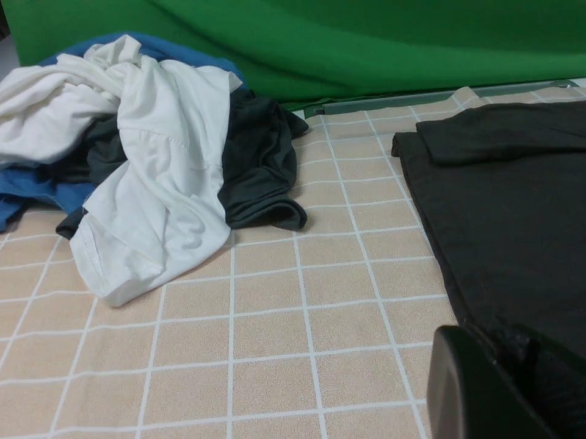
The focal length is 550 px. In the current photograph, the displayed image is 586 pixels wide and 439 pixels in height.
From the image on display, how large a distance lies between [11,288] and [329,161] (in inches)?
11.18

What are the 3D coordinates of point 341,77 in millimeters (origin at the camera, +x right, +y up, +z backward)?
(53, 157, -613)

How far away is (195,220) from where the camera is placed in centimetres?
41.5

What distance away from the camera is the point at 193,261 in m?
0.391

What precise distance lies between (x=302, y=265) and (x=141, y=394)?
0.139 meters

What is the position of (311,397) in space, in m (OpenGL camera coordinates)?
(0.010, -0.094, -0.291)

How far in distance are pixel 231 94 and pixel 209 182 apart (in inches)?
3.71

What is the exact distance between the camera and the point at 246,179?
46.2cm

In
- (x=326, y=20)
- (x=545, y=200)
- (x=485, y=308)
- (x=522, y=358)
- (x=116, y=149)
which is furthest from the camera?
(x=326, y=20)

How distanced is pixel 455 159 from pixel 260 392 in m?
0.274

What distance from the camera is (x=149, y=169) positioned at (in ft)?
1.408

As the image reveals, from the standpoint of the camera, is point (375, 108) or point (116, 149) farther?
point (375, 108)

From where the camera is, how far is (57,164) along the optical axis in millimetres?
482

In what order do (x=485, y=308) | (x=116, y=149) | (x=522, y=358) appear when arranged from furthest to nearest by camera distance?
(x=116, y=149) > (x=485, y=308) > (x=522, y=358)

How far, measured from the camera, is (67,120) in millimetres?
464

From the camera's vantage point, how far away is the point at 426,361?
307mm

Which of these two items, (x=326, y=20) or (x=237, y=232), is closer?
(x=237, y=232)

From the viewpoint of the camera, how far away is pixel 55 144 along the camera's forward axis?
0.462 meters

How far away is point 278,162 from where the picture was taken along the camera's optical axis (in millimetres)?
481

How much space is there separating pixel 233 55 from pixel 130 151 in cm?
22.1

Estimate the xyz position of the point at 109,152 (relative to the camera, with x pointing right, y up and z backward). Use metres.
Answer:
(-0.155, 0.057, -0.460)

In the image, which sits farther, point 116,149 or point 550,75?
point 550,75
